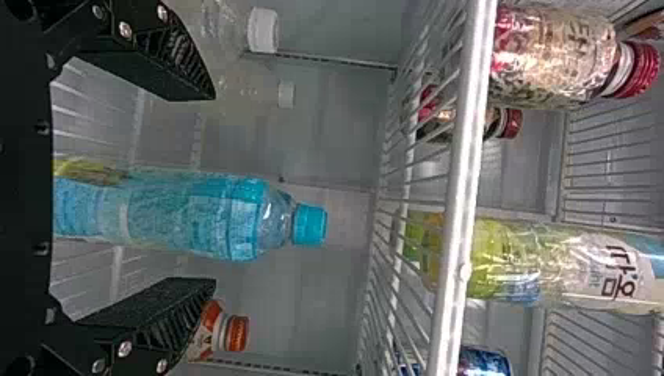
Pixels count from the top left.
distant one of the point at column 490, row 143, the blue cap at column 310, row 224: the point at column 490, row 143
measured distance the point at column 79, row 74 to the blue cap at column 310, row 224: 9.1 in
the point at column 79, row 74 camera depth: 11.0 in
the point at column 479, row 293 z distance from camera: 8.4 in
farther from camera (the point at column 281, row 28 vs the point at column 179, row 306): the point at column 281, row 28
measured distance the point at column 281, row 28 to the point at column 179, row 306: 15.0 in
